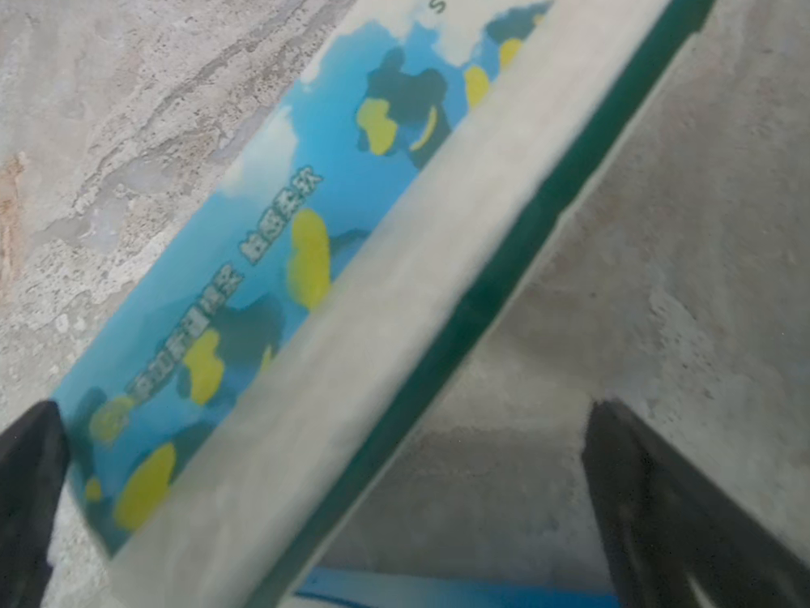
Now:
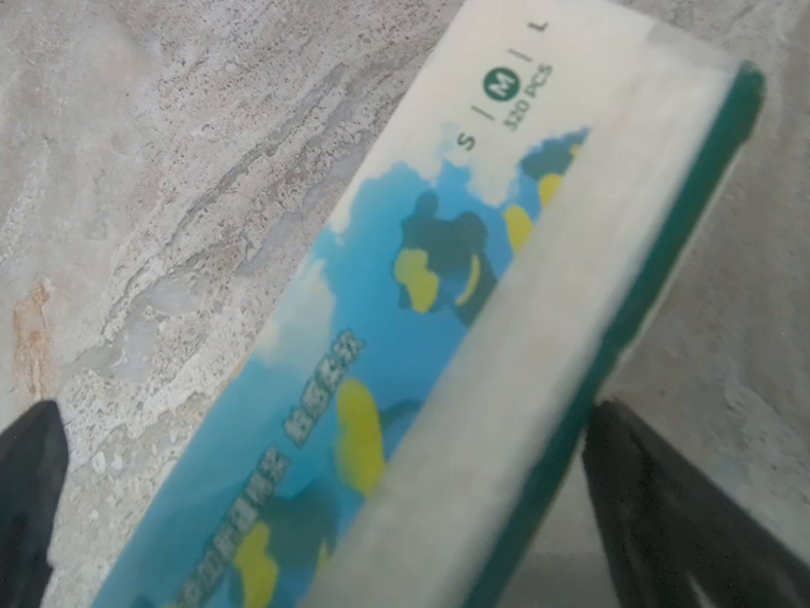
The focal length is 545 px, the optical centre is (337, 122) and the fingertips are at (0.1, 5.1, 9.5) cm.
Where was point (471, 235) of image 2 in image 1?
[432, 89]
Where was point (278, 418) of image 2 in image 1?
[235, 240]
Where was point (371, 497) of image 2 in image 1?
[315, 311]
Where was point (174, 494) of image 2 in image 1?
[132, 305]
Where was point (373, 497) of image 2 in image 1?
[316, 311]
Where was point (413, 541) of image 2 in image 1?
[350, 349]
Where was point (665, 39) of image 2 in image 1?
out of view
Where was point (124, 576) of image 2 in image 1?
[77, 368]
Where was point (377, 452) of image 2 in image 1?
[324, 272]
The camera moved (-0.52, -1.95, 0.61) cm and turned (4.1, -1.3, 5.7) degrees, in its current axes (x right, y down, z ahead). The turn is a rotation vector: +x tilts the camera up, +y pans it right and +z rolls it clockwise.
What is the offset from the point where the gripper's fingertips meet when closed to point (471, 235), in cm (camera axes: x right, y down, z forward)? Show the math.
Same point in image 1: (432, 89)
Lens distortion: small, but non-square pixels can throw off triangulation
Estimated depth ≈ 9.8 cm
Right of the camera = (x - centre x) * depth / focal length = (471 - 337) * 9.8 / 545 = 2.4 cm
Down from the camera = (y - centre y) * depth / focal length = (235 - 122) * 9.8 / 545 = 2.0 cm
Offset = (right, down, depth) - fingertips = (2.4, 2.0, 9.8) - (0.1, 5.1, 9.5) = (2.3, -3.1, 0.3) cm
If I closed now, would that point be between the fingertips? no
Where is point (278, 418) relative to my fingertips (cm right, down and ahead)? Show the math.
Same point in image 1: (235, 240)
Lens distortion: small, but non-square pixels can throw off triangulation
Estimated depth ≈ 9.7 cm
Right of the camera ≈ -1.1 cm
Down from the camera ≈ 4.9 cm
Offset = (right, down, depth) - fingertips = (-1.1, 4.9, 9.7) - (0.1, 5.1, 9.5) = (-1.2, -0.2, 0.2) cm
If I closed now, would that point be between the fingertips? yes
